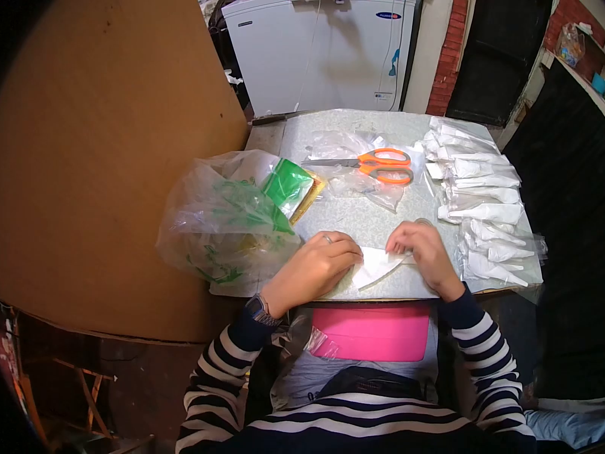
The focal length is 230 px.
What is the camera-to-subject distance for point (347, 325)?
41.7cm

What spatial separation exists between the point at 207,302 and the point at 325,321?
22.6 cm

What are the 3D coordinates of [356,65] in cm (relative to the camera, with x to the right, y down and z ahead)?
(25.3, -83.5, 96.3)

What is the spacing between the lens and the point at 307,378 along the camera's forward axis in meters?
0.40

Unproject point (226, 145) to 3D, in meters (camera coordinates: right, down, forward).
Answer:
(-0.158, -0.166, 0.440)

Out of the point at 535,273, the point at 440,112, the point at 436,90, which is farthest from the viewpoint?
the point at 440,112

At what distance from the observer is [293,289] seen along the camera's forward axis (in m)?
0.29

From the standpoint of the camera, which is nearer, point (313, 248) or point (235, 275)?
point (313, 248)

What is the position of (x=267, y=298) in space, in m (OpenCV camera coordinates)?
(-0.048, 0.095, 0.299)

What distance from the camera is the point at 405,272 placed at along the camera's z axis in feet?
1.07

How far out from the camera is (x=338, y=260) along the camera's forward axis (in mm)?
286

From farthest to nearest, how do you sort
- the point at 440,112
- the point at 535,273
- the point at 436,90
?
the point at 440,112 > the point at 436,90 > the point at 535,273

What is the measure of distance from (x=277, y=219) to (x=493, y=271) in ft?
1.16

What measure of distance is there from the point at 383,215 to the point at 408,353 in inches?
11.35

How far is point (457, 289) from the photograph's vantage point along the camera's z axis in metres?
0.25

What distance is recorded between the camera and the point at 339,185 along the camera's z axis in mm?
411

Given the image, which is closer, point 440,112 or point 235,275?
point 235,275

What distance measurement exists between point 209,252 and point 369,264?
22.8 centimetres

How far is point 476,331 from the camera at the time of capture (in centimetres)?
23.4

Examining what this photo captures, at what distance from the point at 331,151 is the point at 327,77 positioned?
37.94 inches

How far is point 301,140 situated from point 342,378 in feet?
1.65

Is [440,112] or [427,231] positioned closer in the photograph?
[427,231]

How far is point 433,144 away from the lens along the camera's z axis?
1.246 feet
